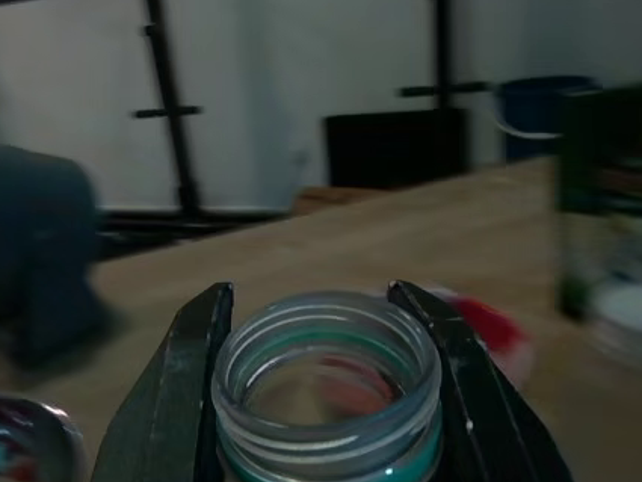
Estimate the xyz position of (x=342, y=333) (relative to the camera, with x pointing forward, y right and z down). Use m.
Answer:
(0.086, 0.003, 0.013)

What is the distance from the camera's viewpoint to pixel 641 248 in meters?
0.462

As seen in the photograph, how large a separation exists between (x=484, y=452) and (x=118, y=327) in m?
0.493

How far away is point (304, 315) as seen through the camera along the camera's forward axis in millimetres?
87

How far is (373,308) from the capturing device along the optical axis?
0.284 ft

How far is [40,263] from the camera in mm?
469

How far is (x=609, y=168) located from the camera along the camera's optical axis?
452 millimetres

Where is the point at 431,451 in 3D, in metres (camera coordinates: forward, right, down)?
(0.073, 0.013, 0.024)

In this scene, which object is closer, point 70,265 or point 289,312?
point 289,312

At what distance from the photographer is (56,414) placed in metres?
0.317

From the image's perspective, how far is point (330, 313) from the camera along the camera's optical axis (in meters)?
0.087

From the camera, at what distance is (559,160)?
18.36 inches

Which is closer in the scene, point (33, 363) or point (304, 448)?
point (304, 448)

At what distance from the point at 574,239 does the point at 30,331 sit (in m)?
0.431

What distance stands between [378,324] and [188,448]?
1.24 inches
